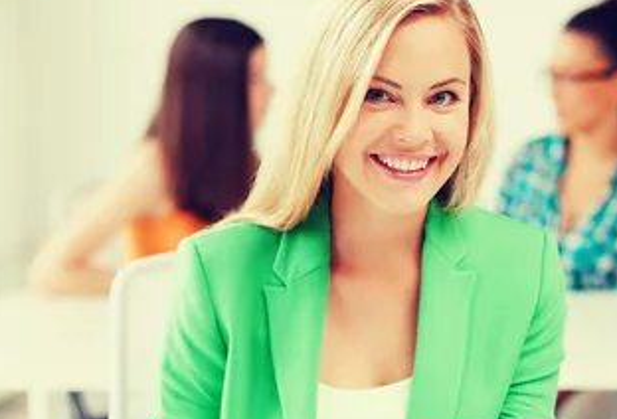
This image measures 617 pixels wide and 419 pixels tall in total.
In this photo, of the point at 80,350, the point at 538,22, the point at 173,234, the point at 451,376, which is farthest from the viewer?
the point at 538,22

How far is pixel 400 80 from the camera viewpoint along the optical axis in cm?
120

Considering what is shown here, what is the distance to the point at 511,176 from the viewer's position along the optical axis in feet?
9.59

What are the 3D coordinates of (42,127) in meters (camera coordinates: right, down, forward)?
(-0.64, -0.20, 2.97)

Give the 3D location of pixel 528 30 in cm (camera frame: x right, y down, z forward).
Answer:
(54, -44, 293)

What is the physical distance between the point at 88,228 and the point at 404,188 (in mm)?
1454

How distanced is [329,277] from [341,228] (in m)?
0.06

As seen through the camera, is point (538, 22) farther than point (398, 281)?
Yes

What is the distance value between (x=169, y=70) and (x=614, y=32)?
1098mm

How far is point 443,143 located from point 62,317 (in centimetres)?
128

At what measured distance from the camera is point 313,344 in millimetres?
1209

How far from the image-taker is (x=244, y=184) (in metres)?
2.48

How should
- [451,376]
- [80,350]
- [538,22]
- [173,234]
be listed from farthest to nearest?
[538,22]
[173,234]
[80,350]
[451,376]

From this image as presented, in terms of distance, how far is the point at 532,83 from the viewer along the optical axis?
294 cm

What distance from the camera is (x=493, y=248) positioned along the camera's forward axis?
1266 mm

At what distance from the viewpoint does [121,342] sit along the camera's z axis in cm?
147

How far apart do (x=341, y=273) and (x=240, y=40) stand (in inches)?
62.6

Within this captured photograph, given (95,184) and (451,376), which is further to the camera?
(95,184)

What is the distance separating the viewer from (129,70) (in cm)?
298

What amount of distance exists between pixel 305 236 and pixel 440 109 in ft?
0.63

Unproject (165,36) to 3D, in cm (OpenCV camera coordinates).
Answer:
(-35, -42, 297)

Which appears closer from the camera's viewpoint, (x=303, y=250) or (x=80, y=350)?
(x=303, y=250)

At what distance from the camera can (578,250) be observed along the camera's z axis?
271cm
